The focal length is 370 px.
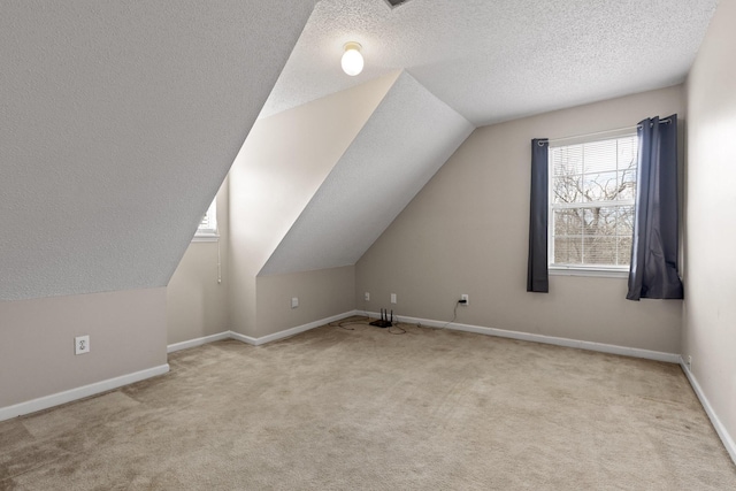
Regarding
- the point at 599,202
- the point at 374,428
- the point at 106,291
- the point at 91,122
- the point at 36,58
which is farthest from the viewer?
the point at 599,202

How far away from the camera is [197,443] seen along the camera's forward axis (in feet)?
6.36

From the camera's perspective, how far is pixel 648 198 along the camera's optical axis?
121 inches

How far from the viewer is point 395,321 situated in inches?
184

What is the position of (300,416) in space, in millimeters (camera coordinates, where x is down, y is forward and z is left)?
(1029, 2230, 404)

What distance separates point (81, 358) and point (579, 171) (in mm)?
4410

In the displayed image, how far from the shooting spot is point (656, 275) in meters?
3.05

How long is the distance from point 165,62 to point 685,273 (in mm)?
3731

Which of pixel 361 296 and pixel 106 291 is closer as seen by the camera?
pixel 106 291

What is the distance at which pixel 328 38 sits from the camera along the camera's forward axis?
229cm

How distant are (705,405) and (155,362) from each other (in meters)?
3.78

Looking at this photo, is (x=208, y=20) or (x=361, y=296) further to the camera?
(x=361, y=296)

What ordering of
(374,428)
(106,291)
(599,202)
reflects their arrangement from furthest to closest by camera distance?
(599,202) → (106,291) → (374,428)

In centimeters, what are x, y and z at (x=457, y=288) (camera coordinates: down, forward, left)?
(49, 424, -102)

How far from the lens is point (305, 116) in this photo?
329 cm

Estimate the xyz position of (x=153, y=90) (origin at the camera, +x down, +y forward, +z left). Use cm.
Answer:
(-70, 167, 96)

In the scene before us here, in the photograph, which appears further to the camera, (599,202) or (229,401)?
(599,202)

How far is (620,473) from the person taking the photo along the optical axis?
5.55 feet

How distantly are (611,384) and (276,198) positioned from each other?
10.2ft

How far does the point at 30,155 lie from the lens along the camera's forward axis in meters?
1.61

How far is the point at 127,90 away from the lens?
1.60 m

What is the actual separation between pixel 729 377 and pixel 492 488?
135 centimetres

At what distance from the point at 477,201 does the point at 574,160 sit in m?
0.99
